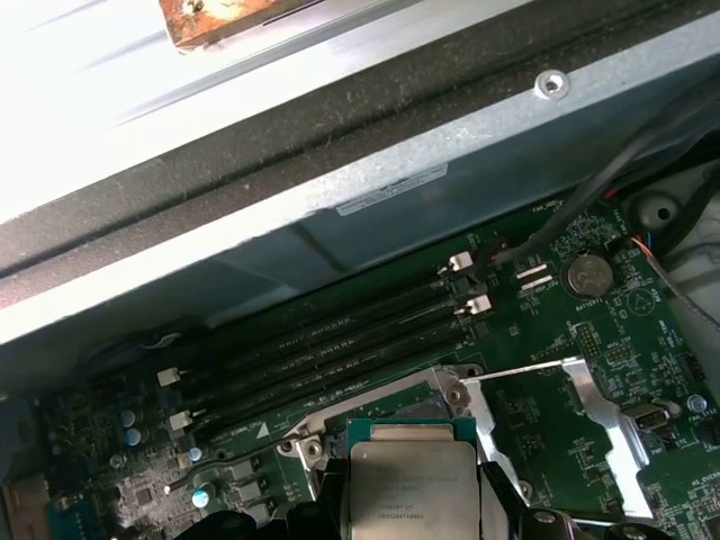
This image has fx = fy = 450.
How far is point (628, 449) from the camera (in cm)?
14.8
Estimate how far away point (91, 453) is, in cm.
21.8
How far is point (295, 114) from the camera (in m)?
0.069
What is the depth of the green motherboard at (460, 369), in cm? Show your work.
Actual size ≈ 26.8 cm
Endpoints: (127, 369), (701, 369)
Apparent size = 701 - 127 = 574 px
Distance from the camera = focal length * actual size / apparent size = 450 * 26.8 / 574 = 21.0 cm
